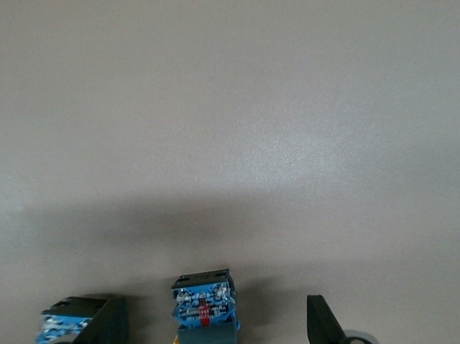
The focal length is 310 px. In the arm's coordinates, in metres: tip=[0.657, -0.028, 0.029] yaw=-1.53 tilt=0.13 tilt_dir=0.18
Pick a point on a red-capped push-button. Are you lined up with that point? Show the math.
Red-capped push-button: at (205, 319)
Where the gripper would land: (218, 294)
Error right in the picture ≈ -0.008 m
Error up in the picture ≈ -0.015 m
Picture right, in the arm's axes = (cos(yaw), sin(yaw)) = (cos(-1.53), sin(-1.53)) = (0.041, -0.999)
Picture up, in the arm's axes = (-sin(yaw), cos(yaw)) = (0.999, 0.041)
Move = error right · picture right + error up · picture up = -0.008 · (0.041, -0.999) + (-0.015) · (0.999, 0.041) = (-0.015, 0.007) m
Goal = tip + move = (0.657, -0.028) + (-0.015, 0.007) = (0.642, -0.021) m
Length of the move = √((-0.015)² + 0.007²) = 0.017 m
Lined up (within 0.02 m)? 0.017 < 0.02, so yes
